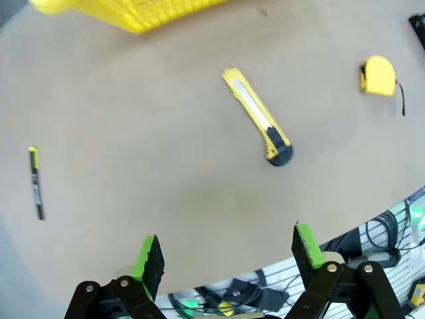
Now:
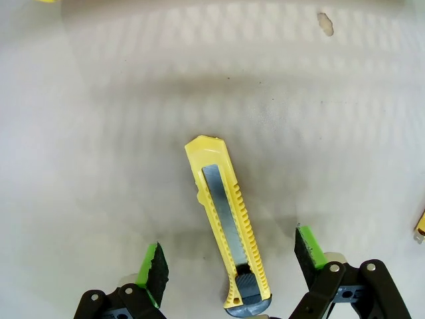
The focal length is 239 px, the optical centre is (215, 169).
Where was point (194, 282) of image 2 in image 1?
[253, 159]
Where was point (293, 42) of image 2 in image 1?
[252, 27]
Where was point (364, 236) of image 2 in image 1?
[333, 103]
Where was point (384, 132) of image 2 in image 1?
[313, 48]
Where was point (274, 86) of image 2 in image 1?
[252, 47]
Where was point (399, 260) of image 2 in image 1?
[371, 116]
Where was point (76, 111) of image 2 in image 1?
[166, 86]
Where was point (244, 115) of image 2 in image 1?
[244, 63]
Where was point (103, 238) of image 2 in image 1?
[195, 150]
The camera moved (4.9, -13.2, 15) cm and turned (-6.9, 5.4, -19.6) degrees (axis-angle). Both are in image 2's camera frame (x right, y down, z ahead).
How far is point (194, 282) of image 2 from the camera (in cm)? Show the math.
Same point in image 1: (253, 159)
Lens distortion: too large to triangulate
Depth ≈ 18.1 cm
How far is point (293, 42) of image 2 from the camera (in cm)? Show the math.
Same point in image 1: (252, 27)
Lens distortion: too large to triangulate
Depth ≈ 13.2 cm
